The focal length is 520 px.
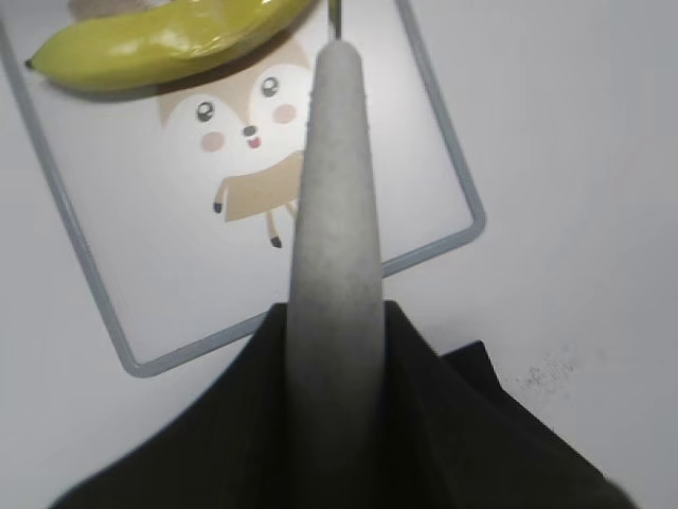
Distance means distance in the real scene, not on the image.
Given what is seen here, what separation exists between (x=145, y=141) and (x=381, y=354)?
0.790ft

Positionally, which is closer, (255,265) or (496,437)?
(496,437)

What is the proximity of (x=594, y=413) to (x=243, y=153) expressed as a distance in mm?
259

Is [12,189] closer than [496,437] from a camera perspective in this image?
No

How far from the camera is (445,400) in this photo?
0.255ft

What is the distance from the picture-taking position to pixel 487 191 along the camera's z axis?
12.00 inches

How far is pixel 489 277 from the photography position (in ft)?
1.012

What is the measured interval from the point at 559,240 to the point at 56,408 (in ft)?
1.016

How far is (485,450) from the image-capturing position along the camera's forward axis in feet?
0.215

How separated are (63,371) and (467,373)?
0.772 feet

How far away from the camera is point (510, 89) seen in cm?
30.2

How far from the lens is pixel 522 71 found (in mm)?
301

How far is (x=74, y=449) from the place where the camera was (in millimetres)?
306

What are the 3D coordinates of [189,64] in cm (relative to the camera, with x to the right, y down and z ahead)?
(-7.9, -8.8, 27.0)

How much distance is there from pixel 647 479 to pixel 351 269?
1.047 ft

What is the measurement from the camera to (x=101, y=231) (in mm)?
296

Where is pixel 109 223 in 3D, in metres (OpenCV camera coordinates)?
(-0.131, -0.007, 0.296)

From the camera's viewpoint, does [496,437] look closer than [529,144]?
Yes

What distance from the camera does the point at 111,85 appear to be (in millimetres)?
276

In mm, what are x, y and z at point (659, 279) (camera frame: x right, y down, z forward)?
(189, 26, 312)
